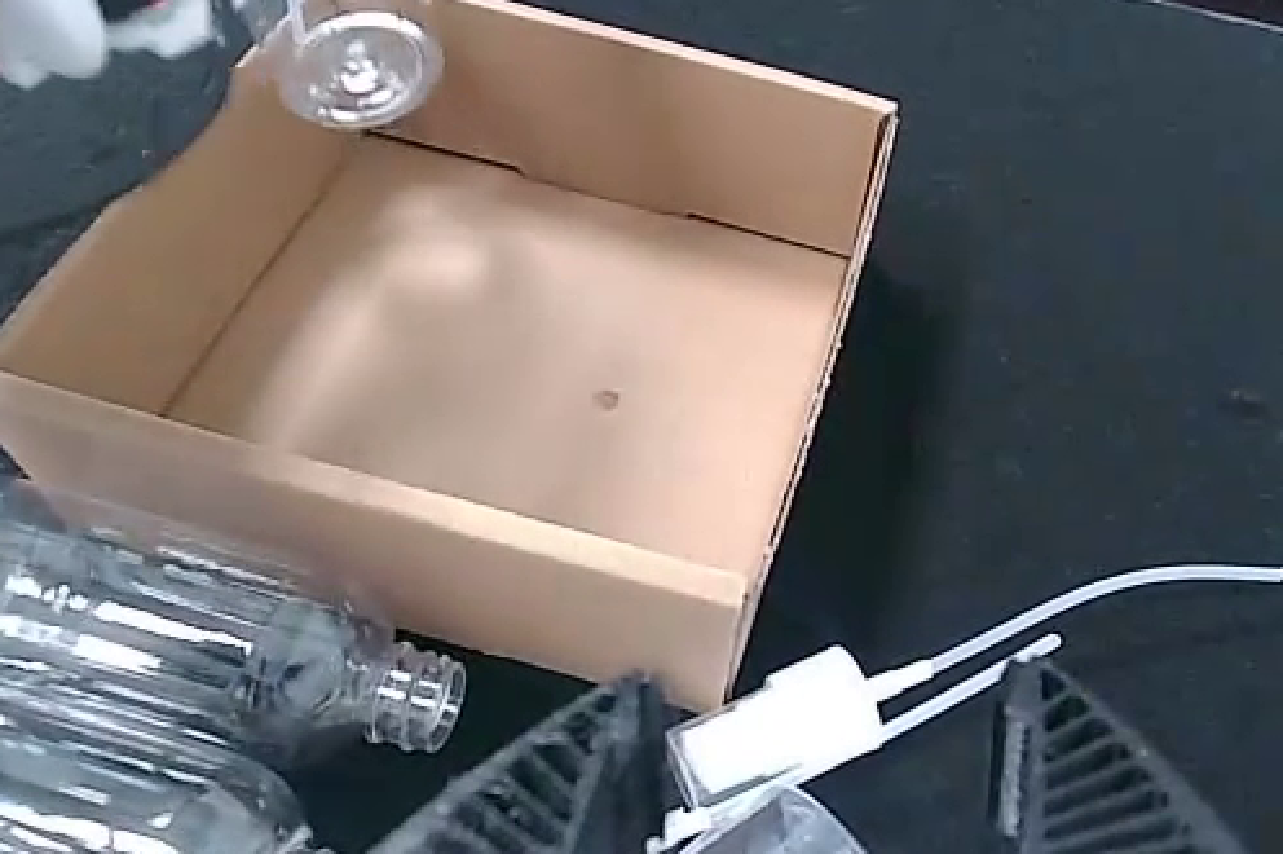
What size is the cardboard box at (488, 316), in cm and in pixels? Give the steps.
Real size ≈ 15.9 cm
Opposite edges: (115, 205), (816, 415)
Size in the image = √((816 − 115)² + (415 − 205)²) = 732 px
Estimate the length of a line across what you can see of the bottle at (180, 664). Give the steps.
Real size ≈ 3.9 cm
Opposite edges: (164, 734), (210, 540)
Size in the image = √((210 − 164)² + (734 − 540)²) = 199 px
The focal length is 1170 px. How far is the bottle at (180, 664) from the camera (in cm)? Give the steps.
Depth = focal length × real size ÷ size in the image = 1170 × 3.9 ÷ 199 = 22.9 cm
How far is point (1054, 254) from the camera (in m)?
0.327
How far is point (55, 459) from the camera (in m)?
0.231
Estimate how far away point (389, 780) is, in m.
0.236
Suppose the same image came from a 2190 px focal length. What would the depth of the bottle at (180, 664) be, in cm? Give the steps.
Depth = focal length × real size ÷ size in the image = 2190 × 3.9 ÷ 199 = 42.9 cm
